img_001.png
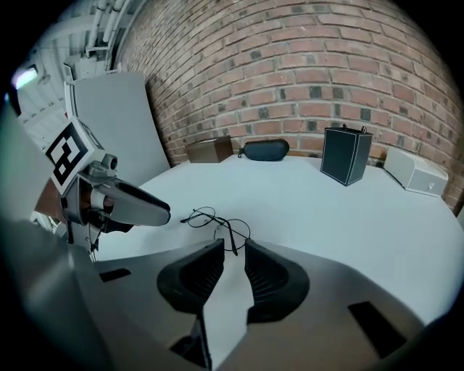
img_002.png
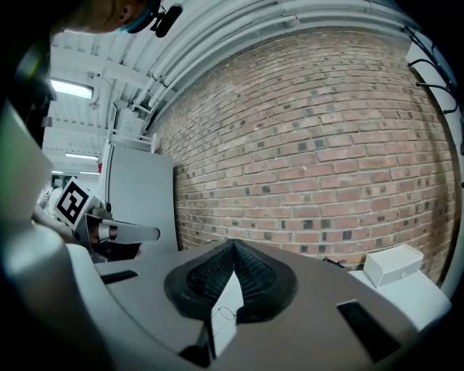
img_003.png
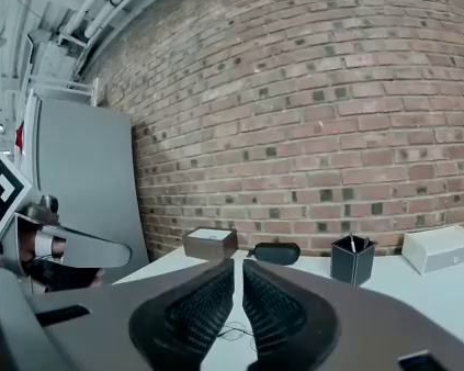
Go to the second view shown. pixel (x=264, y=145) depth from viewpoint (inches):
21
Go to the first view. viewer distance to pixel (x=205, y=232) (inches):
7
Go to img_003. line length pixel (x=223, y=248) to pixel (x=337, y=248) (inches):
15
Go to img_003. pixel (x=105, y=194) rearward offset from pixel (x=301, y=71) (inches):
8
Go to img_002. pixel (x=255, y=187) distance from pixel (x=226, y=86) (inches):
33
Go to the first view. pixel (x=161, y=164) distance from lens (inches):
30
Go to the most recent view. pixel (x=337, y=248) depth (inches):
15
